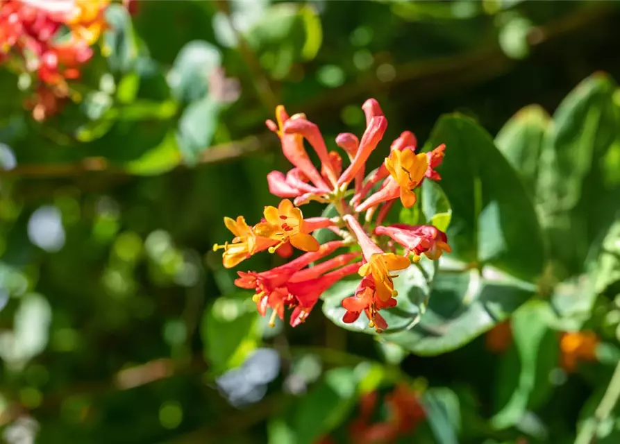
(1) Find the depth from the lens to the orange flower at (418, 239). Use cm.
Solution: roughly 34.5 cm
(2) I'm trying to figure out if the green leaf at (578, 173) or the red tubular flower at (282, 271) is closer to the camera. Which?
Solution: the red tubular flower
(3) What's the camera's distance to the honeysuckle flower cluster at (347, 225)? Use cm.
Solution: roughly 37.5 cm
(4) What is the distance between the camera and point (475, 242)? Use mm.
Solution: roughly 422 mm
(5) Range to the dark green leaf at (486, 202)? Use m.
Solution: roughly 0.421 m
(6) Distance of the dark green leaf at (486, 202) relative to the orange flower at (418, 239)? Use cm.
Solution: roughly 8.4 cm
